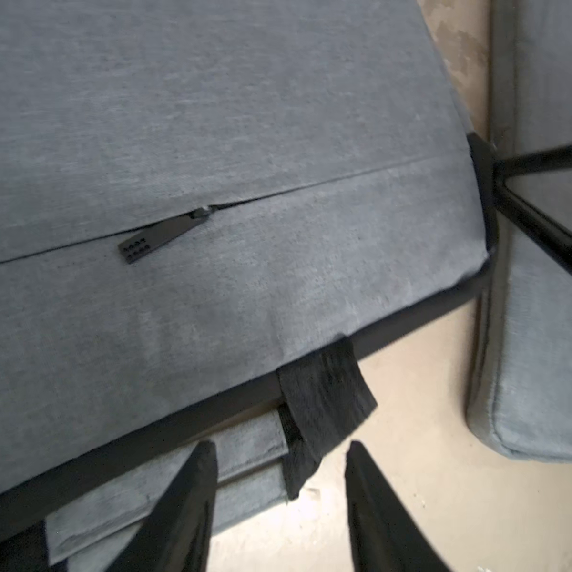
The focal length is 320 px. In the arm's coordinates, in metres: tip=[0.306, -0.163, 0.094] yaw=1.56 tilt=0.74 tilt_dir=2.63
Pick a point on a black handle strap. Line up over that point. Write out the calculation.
Black handle strap: pixel (323, 396)
Where the gripper would land: (241, 419)
Error right in the picture ≈ 0.037 m
Error up in the picture ≈ 0.007 m
Picture right, in the arm's axes = (cos(yaw), sin(yaw)) = (cos(1.56), sin(1.56)) = (0.011, 1.000)
Picture up, in the arm's axes = (-sin(yaw), cos(yaw)) = (-1.000, 0.011)
Move = error right × picture right + error up × picture up = 0.037 × (0.011, 1.000) + 0.007 × (-1.000, 0.011) = (-0.007, 0.037) m
Goal = tip + move = (0.306, -0.163) + (-0.007, 0.037) = (0.299, -0.126) m
Distance to move = √((-0.007)² + 0.037²) = 0.038 m
Lined up before moving (within 0.02 m)? 0.038 ≥ 0.02, so no
